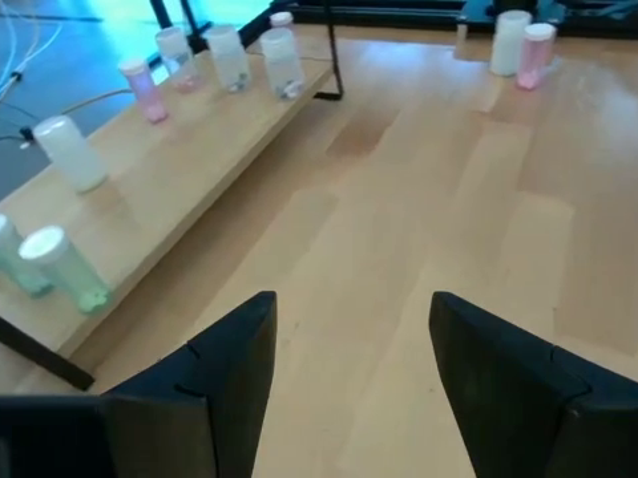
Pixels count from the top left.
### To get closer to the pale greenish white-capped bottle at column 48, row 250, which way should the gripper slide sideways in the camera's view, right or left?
left

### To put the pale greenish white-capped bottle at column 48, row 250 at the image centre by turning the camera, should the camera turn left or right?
left

